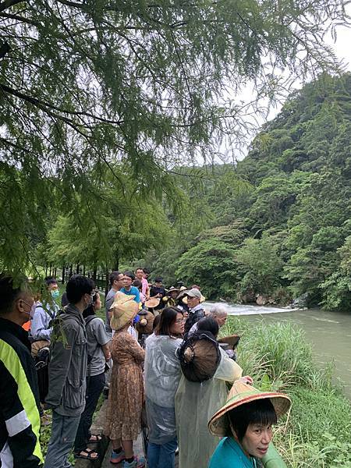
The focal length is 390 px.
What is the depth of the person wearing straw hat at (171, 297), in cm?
627.0
